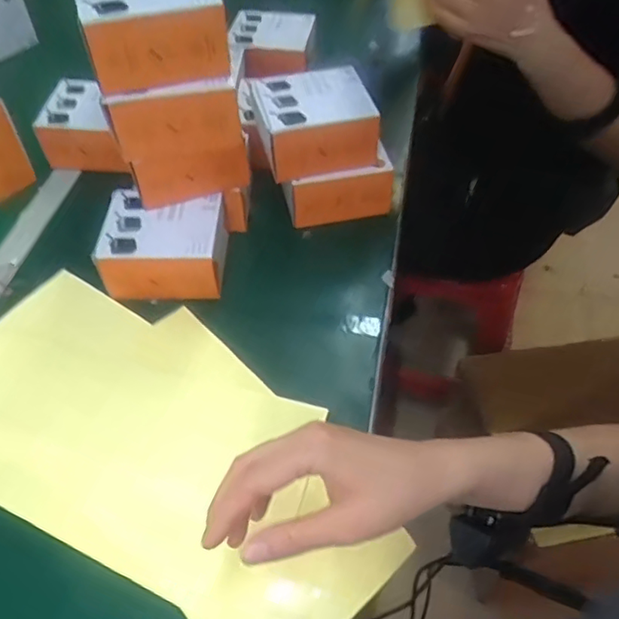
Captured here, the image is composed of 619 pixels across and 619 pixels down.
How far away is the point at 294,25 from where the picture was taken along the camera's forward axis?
79.9 centimetres

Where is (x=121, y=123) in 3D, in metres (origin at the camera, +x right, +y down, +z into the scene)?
(-0.162, -0.161, 0.511)

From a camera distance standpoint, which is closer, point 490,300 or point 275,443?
point 275,443

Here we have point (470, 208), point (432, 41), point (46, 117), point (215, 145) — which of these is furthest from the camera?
point (470, 208)

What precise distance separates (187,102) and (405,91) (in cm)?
61.6

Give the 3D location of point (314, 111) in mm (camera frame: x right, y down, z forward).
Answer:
(5, -194, 581)

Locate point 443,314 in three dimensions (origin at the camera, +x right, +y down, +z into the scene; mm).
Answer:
(315, 11, 1390)

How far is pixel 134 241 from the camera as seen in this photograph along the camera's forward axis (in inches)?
22.31

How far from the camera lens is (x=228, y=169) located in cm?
59.0

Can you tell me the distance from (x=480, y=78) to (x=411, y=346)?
0.842m

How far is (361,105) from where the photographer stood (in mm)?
596

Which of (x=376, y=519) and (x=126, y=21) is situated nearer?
(x=376, y=519)

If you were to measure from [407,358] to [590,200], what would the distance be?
0.601 metres

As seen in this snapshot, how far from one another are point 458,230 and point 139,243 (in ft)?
2.366

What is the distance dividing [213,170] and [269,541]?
368 millimetres

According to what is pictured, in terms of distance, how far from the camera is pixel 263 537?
0.345 meters

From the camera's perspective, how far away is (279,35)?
31.95 inches

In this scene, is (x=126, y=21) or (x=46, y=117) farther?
(x=46, y=117)

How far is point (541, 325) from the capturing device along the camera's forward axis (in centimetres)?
162.8

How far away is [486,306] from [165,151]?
2.429 feet

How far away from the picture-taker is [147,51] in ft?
1.551

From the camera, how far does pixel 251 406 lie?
54.5cm

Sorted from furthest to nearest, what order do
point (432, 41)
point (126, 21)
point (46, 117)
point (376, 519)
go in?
point (432, 41)
point (46, 117)
point (126, 21)
point (376, 519)
